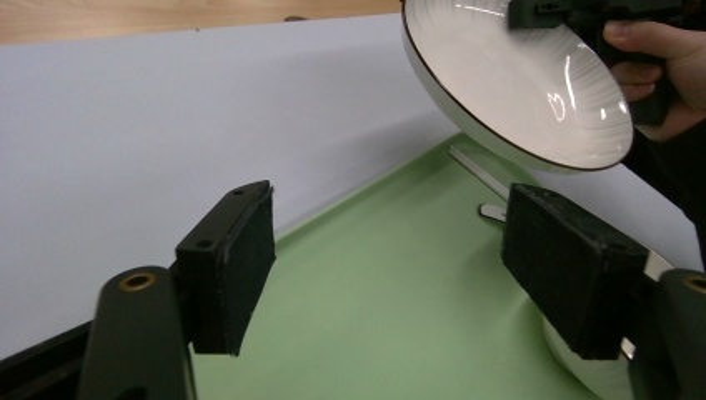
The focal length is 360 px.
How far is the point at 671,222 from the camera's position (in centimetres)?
43.5

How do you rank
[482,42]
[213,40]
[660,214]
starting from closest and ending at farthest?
[482,42] → [213,40] → [660,214]

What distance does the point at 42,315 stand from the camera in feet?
0.549

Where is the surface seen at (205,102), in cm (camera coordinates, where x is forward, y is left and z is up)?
(28.4, 11.6, 7.7)

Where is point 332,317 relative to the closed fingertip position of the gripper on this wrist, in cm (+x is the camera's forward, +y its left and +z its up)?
(10.1, 2.2, -6.7)

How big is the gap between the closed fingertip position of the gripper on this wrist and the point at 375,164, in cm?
20.1

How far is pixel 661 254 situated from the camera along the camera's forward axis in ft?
1.270

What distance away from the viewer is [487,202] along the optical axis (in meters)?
0.328

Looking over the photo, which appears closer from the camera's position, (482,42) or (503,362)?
(503,362)

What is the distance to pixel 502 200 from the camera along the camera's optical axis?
337mm

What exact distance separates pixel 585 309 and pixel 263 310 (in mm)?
164

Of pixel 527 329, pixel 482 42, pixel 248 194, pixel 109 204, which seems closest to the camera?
pixel 248 194

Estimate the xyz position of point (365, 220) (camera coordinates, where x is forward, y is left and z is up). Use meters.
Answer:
(0.264, -0.009, -0.015)

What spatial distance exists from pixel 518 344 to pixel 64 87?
1.177 ft

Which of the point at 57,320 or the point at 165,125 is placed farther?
the point at 165,125

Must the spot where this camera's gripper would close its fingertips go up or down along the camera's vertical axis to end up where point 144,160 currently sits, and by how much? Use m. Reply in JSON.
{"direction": "up", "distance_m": 0.028}

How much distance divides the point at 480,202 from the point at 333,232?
15.1cm

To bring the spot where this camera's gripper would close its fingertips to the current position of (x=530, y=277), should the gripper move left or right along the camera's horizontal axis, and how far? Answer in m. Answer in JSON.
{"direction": "right", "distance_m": 0.036}

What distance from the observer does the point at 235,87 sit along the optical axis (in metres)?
0.307

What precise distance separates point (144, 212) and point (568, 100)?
31.2 cm

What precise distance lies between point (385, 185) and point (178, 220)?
5.99 inches

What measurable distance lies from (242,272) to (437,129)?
32.7 centimetres

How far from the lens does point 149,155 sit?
0.780ft

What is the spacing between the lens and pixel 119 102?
255mm

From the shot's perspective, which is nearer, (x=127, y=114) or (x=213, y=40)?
(x=127, y=114)

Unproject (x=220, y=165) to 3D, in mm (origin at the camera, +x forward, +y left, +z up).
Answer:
(253, 93, 24)

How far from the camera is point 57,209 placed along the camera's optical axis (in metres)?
0.198
